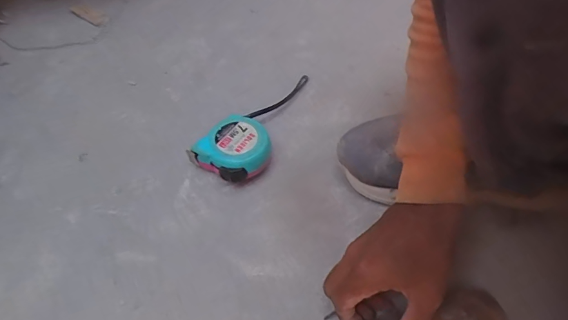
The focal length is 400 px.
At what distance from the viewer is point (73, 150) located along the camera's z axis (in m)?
0.502

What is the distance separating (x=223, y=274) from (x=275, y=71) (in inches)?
12.27

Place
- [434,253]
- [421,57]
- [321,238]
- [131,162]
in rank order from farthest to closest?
[131,162], [321,238], [421,57], [434,253]

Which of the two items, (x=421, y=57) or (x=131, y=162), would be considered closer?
(x=421, y=57)

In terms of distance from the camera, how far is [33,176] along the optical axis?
1.575ft

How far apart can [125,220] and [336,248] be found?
0.239 metres

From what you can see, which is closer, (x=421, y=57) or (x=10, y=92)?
(x=421, y=57)

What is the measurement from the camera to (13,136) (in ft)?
1.687

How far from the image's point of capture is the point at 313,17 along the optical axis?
0.687m

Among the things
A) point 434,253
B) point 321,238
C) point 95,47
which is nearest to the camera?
point 434,253

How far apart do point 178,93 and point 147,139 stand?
0.087m

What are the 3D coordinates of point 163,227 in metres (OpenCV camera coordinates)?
(-0.135, 0.075, 0.446)

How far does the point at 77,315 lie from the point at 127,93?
0.299 m

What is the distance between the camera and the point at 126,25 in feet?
2.122

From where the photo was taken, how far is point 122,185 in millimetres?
475

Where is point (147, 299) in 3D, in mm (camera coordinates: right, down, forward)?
(-137, 139, 401)

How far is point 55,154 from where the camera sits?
19.72 inches

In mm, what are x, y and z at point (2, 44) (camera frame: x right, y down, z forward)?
(-421, -173, 597)

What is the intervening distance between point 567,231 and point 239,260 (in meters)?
0.385

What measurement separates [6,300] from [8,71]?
0.344 m

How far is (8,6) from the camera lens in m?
0.652

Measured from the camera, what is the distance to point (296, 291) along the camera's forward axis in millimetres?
413
